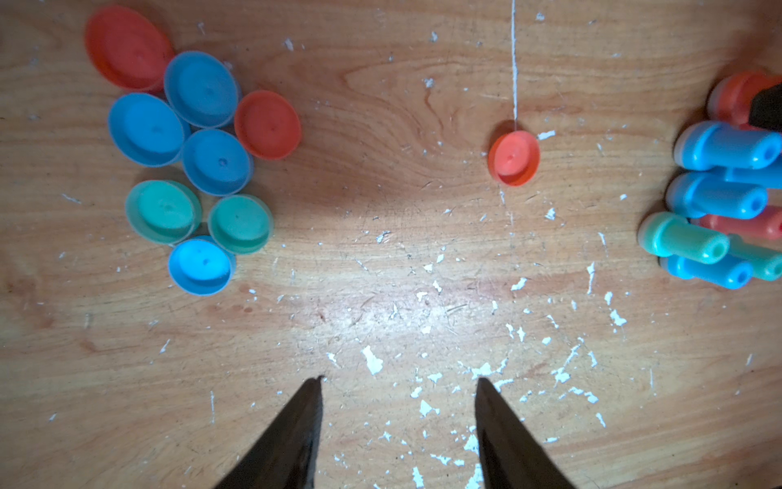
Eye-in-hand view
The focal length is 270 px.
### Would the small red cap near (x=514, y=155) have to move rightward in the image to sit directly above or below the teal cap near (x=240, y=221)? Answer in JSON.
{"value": "no"}

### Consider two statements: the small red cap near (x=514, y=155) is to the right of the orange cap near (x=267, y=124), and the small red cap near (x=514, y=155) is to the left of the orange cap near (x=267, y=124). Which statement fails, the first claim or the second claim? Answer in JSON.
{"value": "the second claim"}

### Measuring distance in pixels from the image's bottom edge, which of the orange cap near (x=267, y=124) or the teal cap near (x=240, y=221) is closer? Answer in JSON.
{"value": "the teal cap"}

